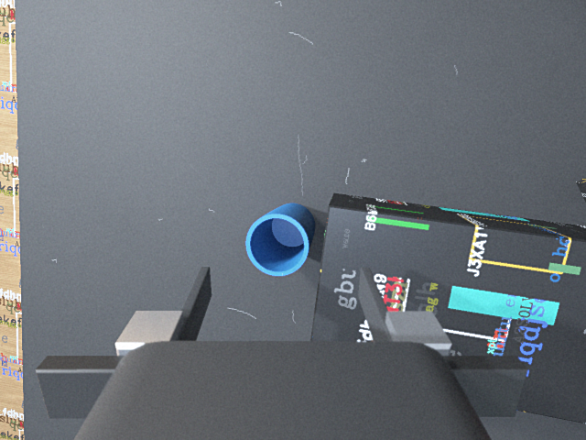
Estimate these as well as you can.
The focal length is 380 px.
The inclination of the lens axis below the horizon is 77°.
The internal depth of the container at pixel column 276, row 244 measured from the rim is 5 cm.
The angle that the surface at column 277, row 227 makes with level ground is 1°.
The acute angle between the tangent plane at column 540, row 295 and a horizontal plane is 0°.
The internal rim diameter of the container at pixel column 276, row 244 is 3 cm.
